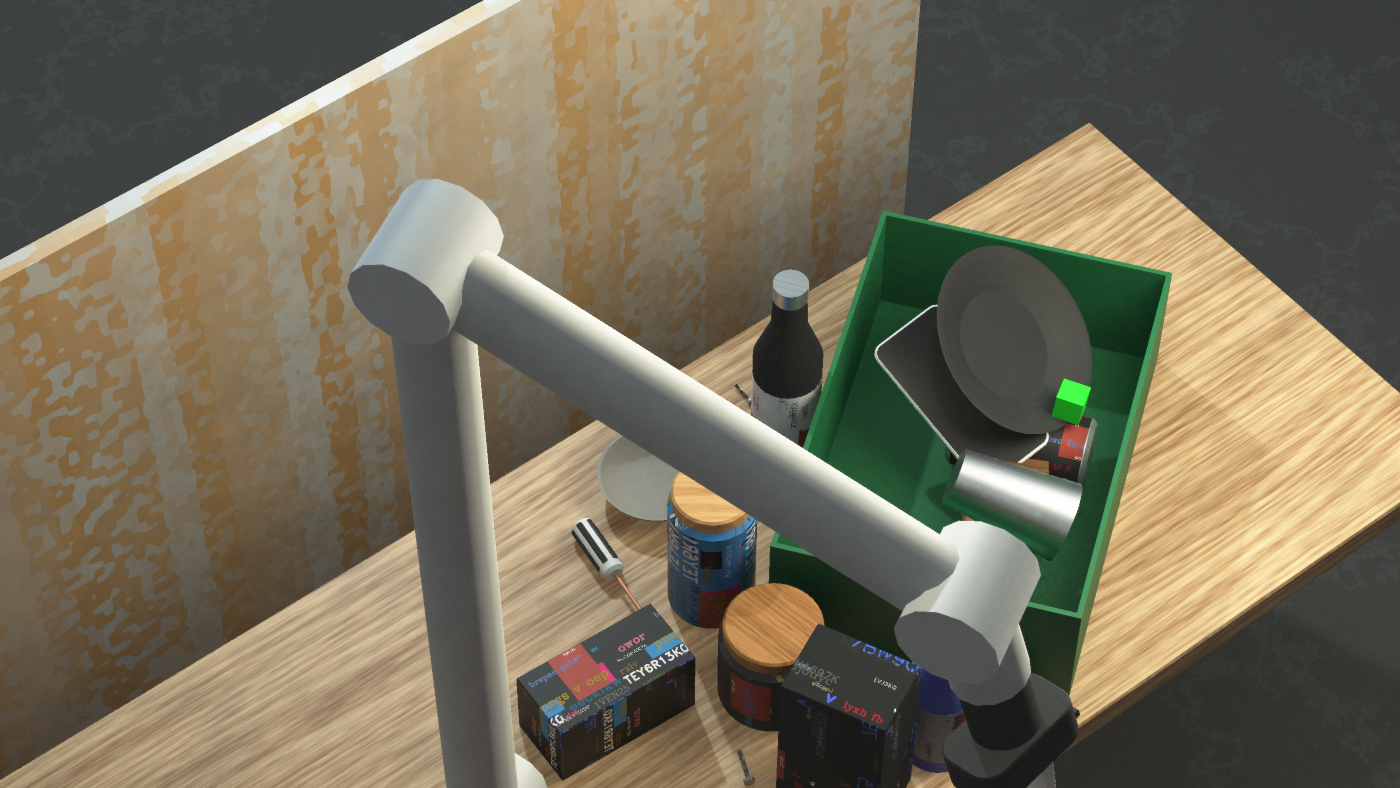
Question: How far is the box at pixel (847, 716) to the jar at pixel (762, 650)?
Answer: 0.14 metres

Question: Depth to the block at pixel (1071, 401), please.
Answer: 2.95 metres

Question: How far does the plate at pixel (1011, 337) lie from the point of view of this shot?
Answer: 2.99 metres

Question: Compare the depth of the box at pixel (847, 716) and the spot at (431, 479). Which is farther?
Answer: the box at pixel (847, 716)

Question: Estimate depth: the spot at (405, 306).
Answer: 2.13 metres

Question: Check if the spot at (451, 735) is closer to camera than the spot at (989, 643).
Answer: nope

